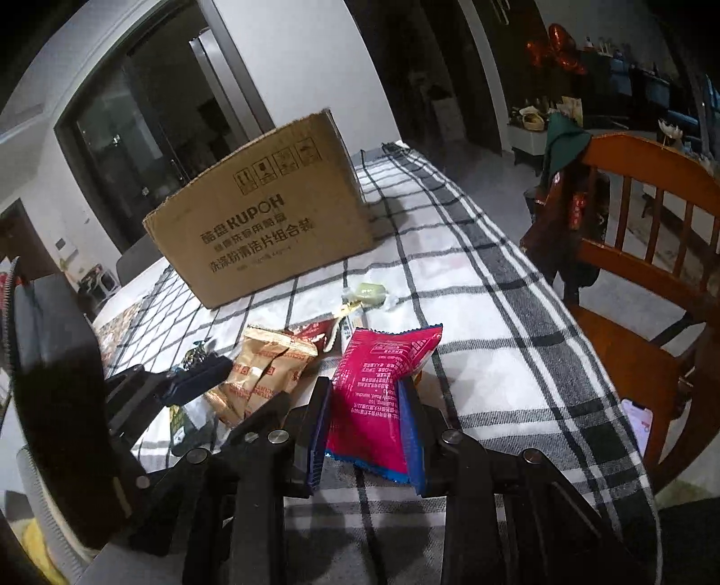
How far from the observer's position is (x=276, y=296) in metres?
0.294

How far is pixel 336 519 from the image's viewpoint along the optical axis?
11.9cm

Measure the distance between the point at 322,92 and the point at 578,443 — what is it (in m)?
1.554

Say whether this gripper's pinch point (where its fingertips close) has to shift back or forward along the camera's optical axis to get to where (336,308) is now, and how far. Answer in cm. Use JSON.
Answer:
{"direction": "forward", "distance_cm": 11.4}

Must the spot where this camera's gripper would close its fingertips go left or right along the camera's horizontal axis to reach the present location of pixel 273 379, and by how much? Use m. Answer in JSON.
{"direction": "left", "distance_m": 0.061}

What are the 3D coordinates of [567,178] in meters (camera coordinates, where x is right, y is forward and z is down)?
(0.294, 0.289, -0.191)

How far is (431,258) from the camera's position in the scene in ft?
0.801

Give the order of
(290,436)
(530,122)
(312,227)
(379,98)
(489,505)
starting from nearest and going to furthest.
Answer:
1. (489,505)
2. (290,436)
3. (312,227)
4. (379,98)
5. (530,122)

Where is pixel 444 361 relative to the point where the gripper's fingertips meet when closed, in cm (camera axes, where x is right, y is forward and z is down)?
(5.0, 4.1, -0.4)

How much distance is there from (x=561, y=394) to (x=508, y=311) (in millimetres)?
71

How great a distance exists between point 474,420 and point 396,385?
60 millimetres

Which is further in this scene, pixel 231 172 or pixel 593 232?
pixel 593 232

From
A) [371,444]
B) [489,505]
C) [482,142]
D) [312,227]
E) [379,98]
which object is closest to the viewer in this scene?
[489,505]

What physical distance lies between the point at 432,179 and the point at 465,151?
282.2 centimetres

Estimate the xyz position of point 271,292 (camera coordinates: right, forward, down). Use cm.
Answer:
(-10.6, 30.4, -2.0)

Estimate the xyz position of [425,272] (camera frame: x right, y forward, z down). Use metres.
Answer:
(0.053, 0.235, -0.032)

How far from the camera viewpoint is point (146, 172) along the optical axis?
1268mm

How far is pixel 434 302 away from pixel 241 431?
15.9 centimetres

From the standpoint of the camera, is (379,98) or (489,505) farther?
(379,98)

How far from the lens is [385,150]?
23.66 inches

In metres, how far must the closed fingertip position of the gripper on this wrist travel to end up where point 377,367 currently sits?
0.015

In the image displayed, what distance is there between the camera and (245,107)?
45.24 inches

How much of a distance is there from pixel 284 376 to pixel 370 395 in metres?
0.084

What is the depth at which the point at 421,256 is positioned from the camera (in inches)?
9.89

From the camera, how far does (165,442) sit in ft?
0.643

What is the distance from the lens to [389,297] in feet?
0.736
